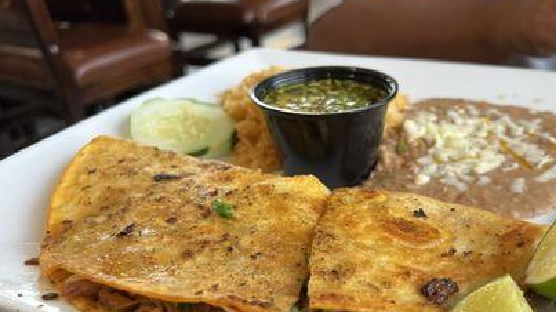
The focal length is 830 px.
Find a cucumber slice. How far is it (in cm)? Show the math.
Position in the image: (184, 126)
Edge pixels: (130, 118), (232, 134)
Apparent size = sqrt((232 - 130)^2 + (134 - 118)^2) = 103 px
True size ≈ 5.7 cm
Depth = focal length * true size / apparent size = 830 * 5.7 / 103 = 45.9 cm
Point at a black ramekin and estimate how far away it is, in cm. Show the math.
Position in the image: (327, 131)
Edge pixels: (253, 100), (380, 138)
Apparent size = sqrt((380 - 253)^2 + (138 - 100)^2) = 133 px
True size ≈ 6.6 cm
Depth = focal length * true size / apparent size = 830 * 6.6 / 133 = 41.2 cm
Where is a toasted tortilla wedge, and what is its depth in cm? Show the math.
Position in the image: (180, 231)
Edge pixels: (50, 211), (309, 247)
Apparent size = sqrt((309 - 50)^2 + (247 - 211)^2) = 261 px
True size ≈ 10.7 cm
Depth = focal length * true size / apparent size = 830 * 10.7 / 261 = 34.0 cm
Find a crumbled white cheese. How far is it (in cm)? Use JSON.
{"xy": [475, 145], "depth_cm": 43.8}
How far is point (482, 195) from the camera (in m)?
0.398
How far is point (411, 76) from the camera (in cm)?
51.0
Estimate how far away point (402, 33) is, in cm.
56.8
